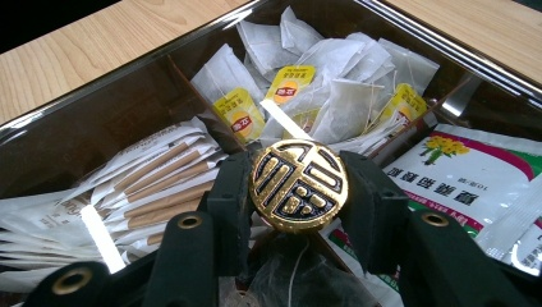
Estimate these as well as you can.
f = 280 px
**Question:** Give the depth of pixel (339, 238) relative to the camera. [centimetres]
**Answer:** 14.0 cm.

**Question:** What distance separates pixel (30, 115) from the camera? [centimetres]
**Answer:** 14.3 cm.

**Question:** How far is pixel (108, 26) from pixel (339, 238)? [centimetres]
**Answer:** 30.7 cm.

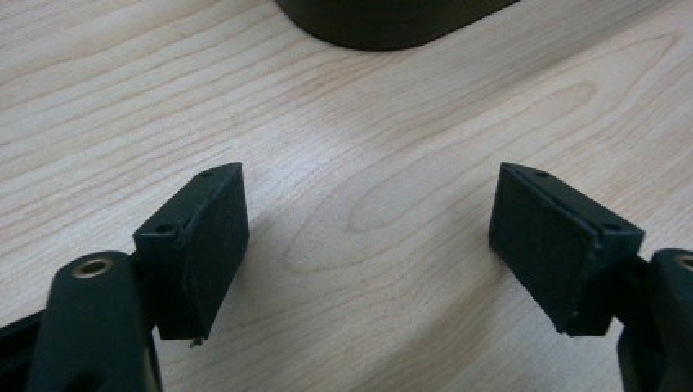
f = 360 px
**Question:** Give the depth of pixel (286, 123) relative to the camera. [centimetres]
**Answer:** 11.9 cm.

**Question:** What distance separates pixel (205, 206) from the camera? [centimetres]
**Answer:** 6.9 cm.

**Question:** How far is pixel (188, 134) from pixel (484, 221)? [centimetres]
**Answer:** 9.8 cm.

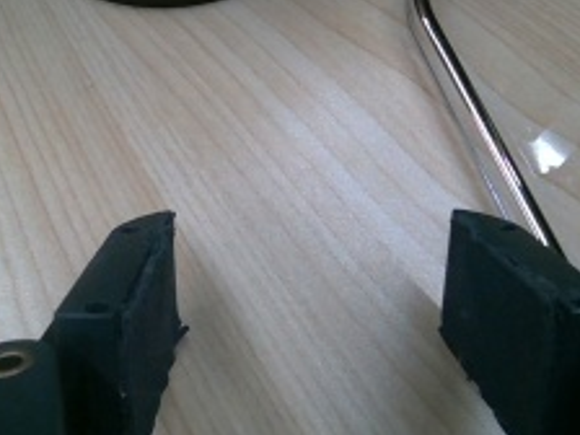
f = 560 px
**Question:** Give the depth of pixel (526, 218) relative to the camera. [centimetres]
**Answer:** 12.0 cm.

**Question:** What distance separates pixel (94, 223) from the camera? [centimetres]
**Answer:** 11.8 cm.

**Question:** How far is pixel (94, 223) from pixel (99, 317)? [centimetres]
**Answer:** 6.2 cm.

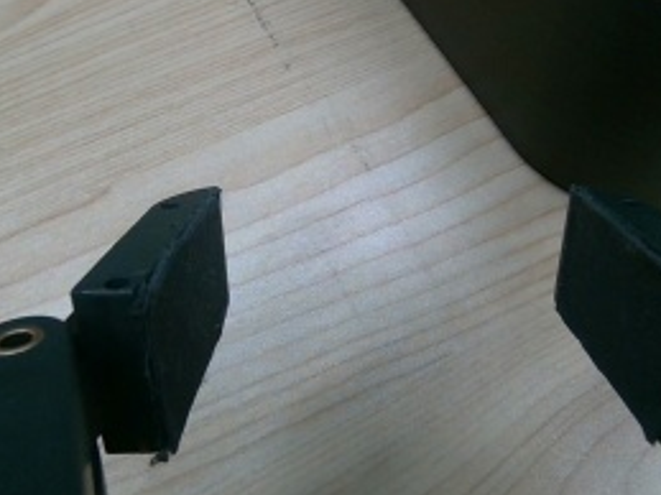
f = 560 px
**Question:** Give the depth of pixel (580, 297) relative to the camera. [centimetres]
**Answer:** 9.1 cm.

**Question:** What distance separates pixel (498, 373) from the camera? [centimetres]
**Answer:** 12.7 cm.

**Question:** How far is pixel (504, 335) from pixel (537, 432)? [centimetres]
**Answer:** 2.3 cm.

